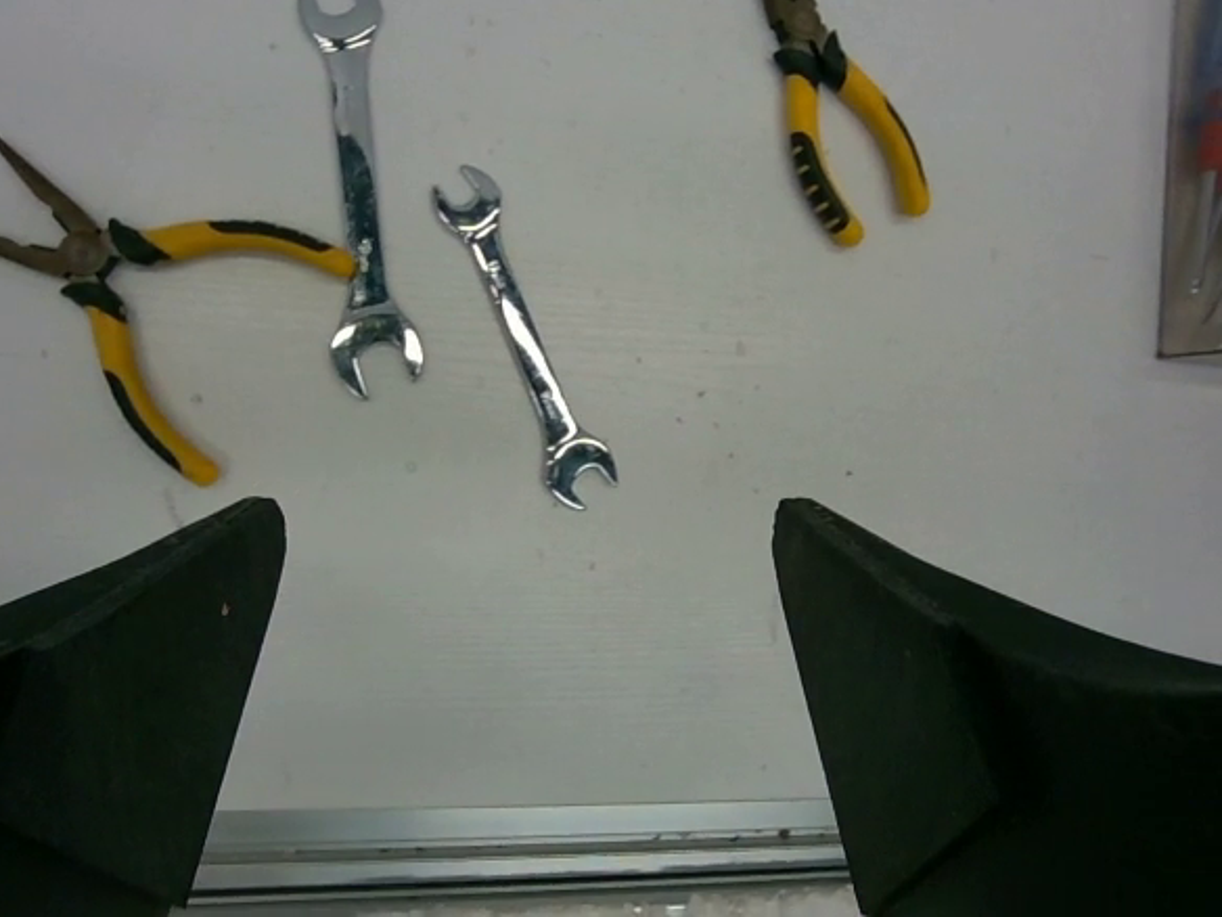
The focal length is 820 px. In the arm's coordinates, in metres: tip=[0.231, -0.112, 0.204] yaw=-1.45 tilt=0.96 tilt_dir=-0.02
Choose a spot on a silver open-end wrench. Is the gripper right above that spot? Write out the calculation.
Silver open-end wrench: pixel (346, 36)
Going straight down, the gripper lands at: (454, 493)
Gap right in the image ~ -0.048 m
Gap up in the image ~ 0.194 m
Image right, in the arm's axes = (cos(yaw), sin(yaw)) = (cos(-1.45), sin(-1.45)) = (0.121, -0.993)
Image up, in the arm's axes = (-sin(yaw), cos(yaw)) = (0.993, 0.121)
Move = gap right * image right + gap up * image up = -0.048 * (0.121, -0.993) + 0.194 * (0.993, 0.121) = (0.187, 0.071) m
Target = tip + move = (0.231, -0.112) + (0.187, 0.071) = (0.418, -0.041) m
Distance to move = sqrt(0.187**2 + 0.071**2) = 0.200 m
Lined up (within 0.02 m)? 0.200 >= 0.02, so no
